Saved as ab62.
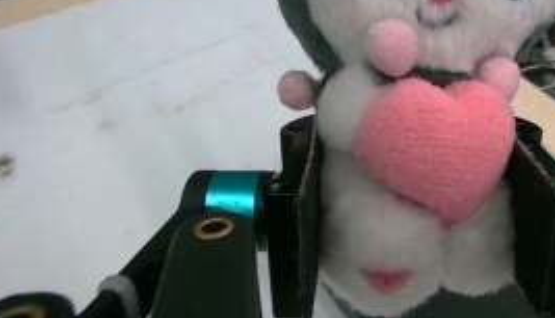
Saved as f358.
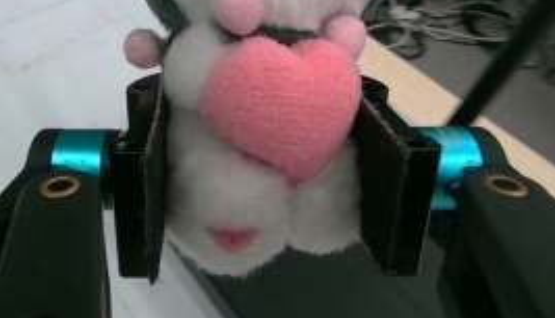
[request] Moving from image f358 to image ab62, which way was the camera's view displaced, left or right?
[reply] left
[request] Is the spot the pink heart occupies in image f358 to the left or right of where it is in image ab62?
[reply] left
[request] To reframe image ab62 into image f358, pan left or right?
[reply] right
